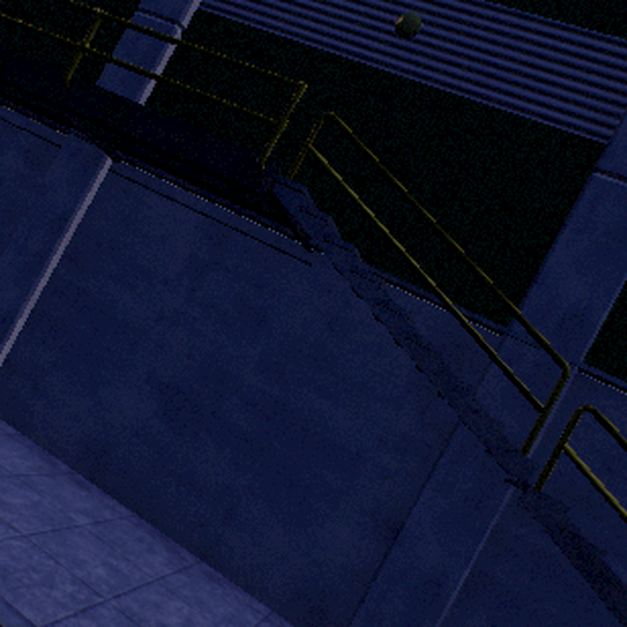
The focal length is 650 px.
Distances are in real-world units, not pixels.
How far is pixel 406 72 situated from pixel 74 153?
224 inches

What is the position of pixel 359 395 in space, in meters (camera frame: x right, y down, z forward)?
(0.61, 1.21, 9.51)

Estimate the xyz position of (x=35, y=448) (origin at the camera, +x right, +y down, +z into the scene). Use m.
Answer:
(-4.54, 2.22, 10.07)

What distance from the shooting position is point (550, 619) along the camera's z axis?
27.8 ft

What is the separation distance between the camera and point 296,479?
9.42 m

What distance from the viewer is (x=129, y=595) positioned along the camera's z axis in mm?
7070

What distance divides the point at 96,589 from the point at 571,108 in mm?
8886

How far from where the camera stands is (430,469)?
9115 mm

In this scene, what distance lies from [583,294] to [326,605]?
542 cm

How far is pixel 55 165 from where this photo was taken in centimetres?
1111

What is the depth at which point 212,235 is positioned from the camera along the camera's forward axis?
34.4 ft

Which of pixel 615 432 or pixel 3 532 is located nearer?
pixel 615 432

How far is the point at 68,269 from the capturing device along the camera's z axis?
10.9 metres

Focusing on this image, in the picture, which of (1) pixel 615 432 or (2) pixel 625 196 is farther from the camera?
(2) pixel 625 196

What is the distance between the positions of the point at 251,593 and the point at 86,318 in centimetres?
512

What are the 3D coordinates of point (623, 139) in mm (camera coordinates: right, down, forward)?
(4069, -2298, 9369)

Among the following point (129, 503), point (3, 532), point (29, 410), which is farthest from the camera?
point (29, 410)

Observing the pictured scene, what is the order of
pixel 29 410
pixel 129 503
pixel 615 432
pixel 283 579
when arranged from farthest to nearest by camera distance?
pixel 29 410 → pixel 129 503 → pixel 283 579 → pixel 615 432

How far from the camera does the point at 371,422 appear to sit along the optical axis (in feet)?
30.8

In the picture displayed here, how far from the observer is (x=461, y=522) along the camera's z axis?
28.6ft

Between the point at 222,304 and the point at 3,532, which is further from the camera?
the point at 222,304

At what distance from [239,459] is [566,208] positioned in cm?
582

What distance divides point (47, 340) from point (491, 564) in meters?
7.64
